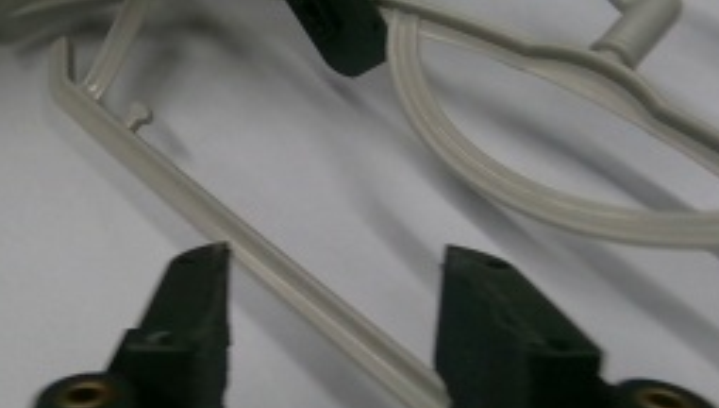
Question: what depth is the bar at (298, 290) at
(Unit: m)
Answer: 0.18 metres.

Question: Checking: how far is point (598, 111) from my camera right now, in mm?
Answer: 232 millimetres.

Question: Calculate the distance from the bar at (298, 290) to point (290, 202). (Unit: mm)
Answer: 37 millimetres.

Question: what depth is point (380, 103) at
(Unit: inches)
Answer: 9 inches.

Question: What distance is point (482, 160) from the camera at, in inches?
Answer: 7 inches.

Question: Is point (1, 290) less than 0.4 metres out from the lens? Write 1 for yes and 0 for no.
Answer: 1

